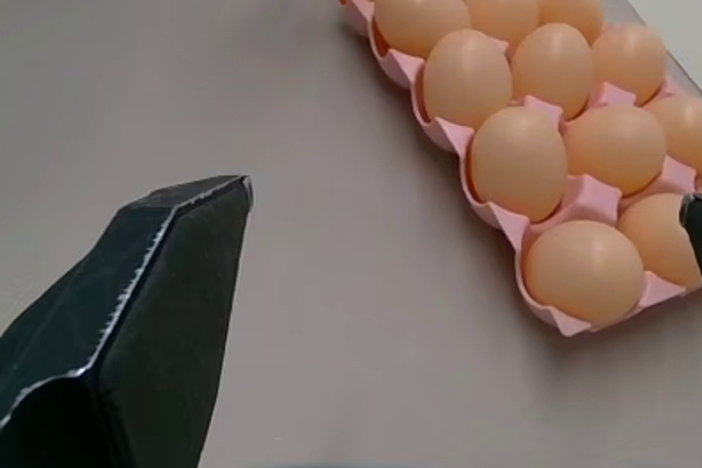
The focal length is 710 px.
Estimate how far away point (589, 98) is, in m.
0.331
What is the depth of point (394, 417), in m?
0.225
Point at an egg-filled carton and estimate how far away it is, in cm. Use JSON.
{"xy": [594, 199], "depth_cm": 27.9}
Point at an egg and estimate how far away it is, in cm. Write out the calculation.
Pixel: (582, 268)
Opposite edges: (530, 246), (642, 291)
Span in pixels = √((642 − 530)² + (291 − 246)²) = 121 px
Actual span ≈ 4.2 cm
Distance = focal length × actual span ÷ span in pixels = 710 × 4.2 ÷ 121 = 24.6 cm
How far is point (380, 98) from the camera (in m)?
0.342
